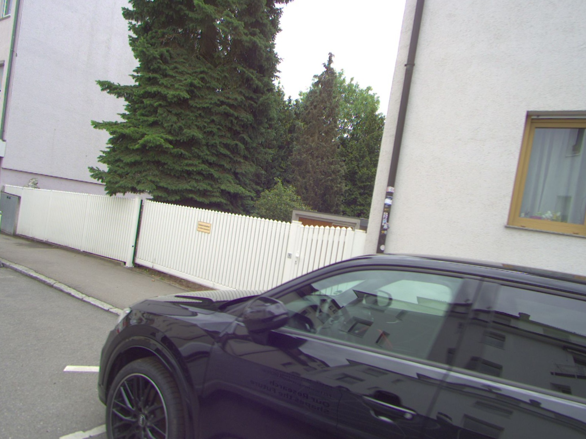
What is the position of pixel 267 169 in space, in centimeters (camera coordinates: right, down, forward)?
(-171, -315, 2384)

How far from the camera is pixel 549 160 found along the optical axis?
450cm

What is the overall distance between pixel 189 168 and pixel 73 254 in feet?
12.7

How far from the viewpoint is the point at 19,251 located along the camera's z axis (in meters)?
8.97

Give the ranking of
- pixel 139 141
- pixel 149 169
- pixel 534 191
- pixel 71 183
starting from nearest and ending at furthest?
pixel 534 191
pixel 139 141
pixel 149 169
pixel 71 183

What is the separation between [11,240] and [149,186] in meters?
5.83

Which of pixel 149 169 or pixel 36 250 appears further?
pixel 36 250

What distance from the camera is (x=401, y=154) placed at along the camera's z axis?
200 inches

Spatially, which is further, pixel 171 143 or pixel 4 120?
pixel 4 120

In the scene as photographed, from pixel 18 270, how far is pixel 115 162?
3.19 metres

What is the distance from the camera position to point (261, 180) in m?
22.1

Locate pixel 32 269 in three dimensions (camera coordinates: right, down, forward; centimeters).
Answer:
(-523, 96, 716)

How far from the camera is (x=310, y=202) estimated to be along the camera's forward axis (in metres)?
18.9

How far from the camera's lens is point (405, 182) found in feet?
16.5

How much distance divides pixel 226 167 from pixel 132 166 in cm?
234

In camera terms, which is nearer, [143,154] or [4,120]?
[143,154]

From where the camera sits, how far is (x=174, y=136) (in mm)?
9006

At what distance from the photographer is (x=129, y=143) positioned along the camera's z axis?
911 cm

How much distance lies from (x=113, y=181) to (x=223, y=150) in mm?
2794

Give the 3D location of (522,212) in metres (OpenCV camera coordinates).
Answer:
(2.82, -0.08, 4.48)

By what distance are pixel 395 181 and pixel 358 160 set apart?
2390 centimetres

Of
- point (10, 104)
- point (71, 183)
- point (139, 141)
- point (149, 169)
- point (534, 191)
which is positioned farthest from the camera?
point (71, 183)

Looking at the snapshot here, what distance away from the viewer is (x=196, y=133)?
9.03 metres
